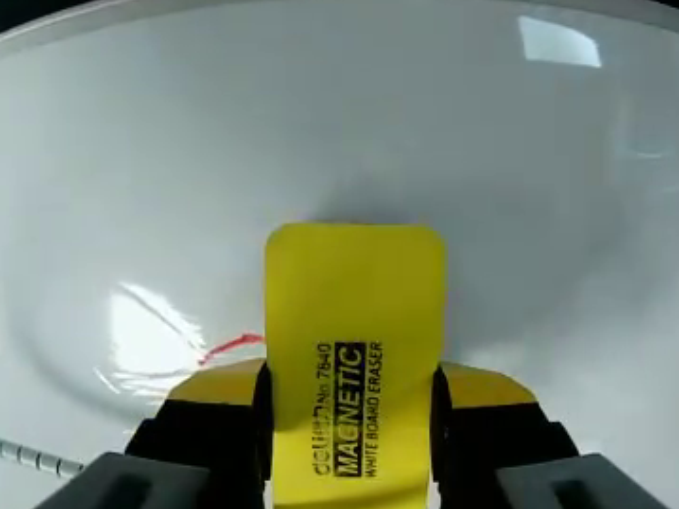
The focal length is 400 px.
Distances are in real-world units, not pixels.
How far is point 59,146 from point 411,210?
149 millimetres

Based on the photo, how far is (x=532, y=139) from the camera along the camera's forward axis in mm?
135

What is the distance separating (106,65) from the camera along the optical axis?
0.134 m

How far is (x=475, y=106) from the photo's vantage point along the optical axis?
134mm

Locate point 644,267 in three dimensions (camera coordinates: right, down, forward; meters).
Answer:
(0.133, 0.011, 0.139)

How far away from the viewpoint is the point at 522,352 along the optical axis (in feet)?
0.466

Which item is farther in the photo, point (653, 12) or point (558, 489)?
point (653, 12)

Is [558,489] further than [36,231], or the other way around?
[36,231]

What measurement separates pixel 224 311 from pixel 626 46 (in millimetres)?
209

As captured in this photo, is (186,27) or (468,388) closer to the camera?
(468,388)

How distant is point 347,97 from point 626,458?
0.728 ft

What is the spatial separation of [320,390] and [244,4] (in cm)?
14.0

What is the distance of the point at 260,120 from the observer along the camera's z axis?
0.445 feet

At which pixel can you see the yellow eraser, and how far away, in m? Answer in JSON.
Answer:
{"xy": [356, 288], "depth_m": 0.097}

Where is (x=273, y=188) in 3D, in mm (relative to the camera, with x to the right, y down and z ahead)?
(-23, -23, 138)

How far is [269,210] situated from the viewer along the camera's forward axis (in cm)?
13.8

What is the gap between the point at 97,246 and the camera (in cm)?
14.0

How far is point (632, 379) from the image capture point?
0.470 feet
